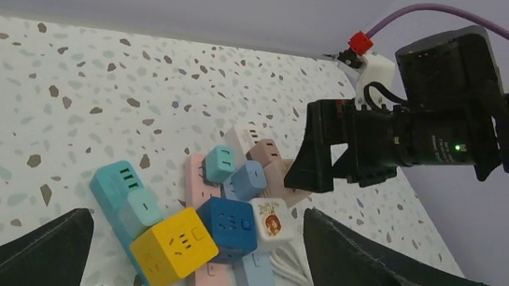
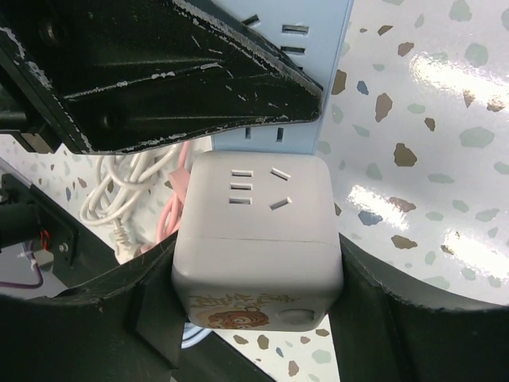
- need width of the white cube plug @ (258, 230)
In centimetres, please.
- Approximately 5.3 cm.
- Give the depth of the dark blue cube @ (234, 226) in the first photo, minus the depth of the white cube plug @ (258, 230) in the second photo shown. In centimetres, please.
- 31.2 cm.
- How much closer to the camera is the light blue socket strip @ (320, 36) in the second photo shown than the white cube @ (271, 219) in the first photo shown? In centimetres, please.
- 35.8 cm.
